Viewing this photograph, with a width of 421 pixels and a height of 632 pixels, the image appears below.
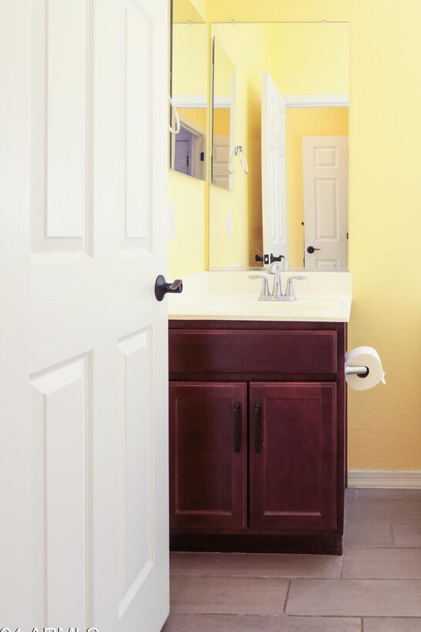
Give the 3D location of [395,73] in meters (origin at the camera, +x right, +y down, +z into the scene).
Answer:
(0.77, -1.01, 3.11)

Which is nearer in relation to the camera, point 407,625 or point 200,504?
point 407,625

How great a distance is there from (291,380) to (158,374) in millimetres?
683

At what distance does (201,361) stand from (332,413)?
0.45 metres

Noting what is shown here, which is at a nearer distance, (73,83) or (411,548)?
(73,83)

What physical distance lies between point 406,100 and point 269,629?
2161mm

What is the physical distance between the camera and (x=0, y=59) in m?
1.03

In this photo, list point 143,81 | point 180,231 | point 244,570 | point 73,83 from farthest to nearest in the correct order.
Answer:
point 180,231, point 244,570, point 143,81, point 73,83

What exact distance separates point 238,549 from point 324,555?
28cm

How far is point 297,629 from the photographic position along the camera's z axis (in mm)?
1995

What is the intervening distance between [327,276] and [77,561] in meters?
2.06

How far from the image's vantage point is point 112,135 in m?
1.51

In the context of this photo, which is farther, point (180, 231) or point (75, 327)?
point (180, 231)

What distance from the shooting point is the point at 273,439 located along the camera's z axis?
2.44 metres

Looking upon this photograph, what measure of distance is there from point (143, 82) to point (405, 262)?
178 cm

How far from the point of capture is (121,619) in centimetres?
160

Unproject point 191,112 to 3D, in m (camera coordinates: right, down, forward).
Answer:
(-0.07, -0.78, 2.88)

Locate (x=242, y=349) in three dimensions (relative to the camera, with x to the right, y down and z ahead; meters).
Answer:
(0.10, 0.11, 2.44)

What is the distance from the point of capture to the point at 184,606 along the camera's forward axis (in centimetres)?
213

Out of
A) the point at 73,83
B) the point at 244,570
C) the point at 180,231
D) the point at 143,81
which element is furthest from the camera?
the point at 180,231

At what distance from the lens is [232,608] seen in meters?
2.12

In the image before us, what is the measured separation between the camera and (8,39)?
1047mm

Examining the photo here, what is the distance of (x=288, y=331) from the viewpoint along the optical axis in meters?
2.41
